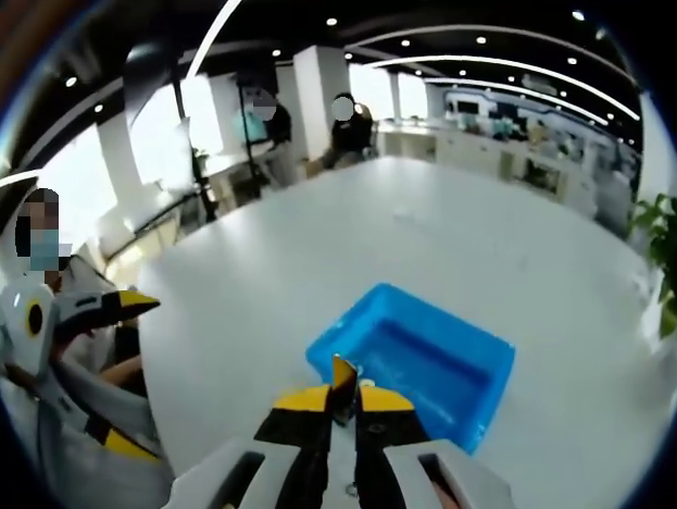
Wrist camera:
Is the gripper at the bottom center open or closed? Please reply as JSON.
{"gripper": "closed"}

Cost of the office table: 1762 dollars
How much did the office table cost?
The office table cost 1762 dollars.

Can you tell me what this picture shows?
A fisheye view of an office shows a gripper with black and yellow tips over a blue tray on a large white table, with a few people and a second gripper around it.

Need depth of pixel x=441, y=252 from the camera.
15.2 inches.

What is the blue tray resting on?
The white table.

